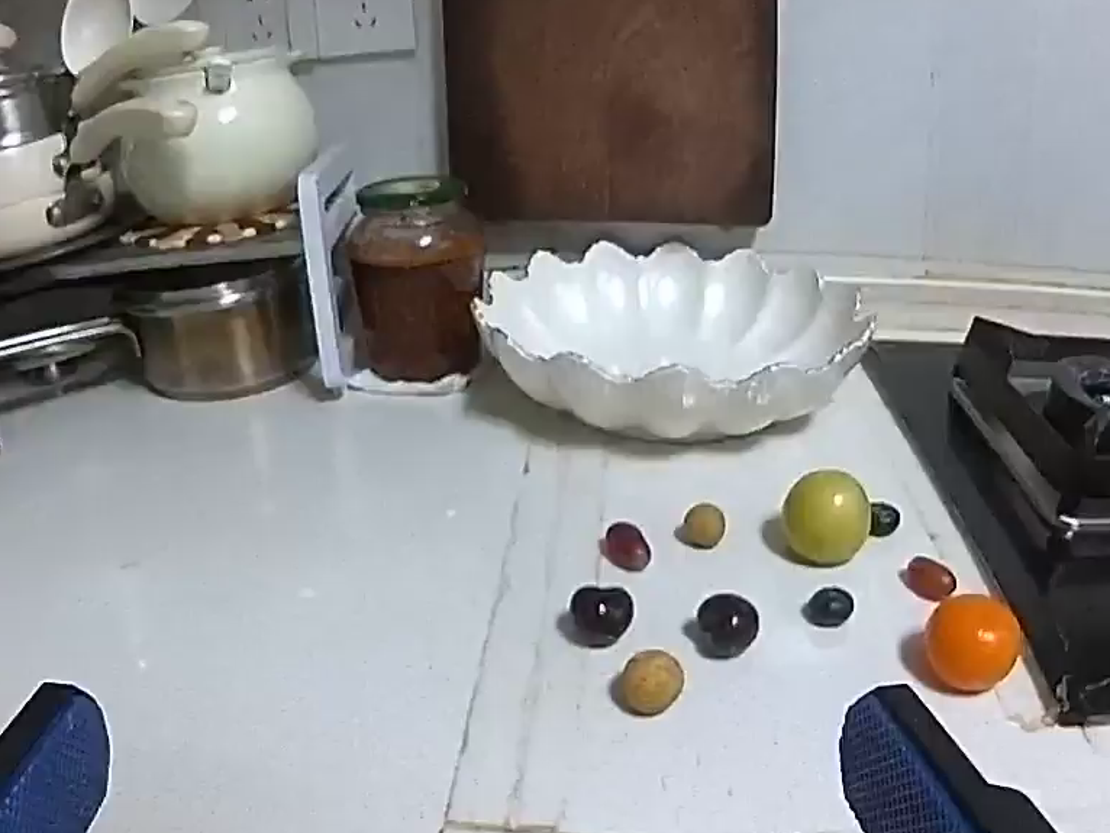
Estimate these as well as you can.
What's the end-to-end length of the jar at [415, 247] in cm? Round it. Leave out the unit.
15
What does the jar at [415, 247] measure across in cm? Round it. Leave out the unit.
9
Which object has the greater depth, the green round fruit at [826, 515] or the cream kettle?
cream kettle
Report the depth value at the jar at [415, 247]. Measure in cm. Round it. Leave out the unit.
62
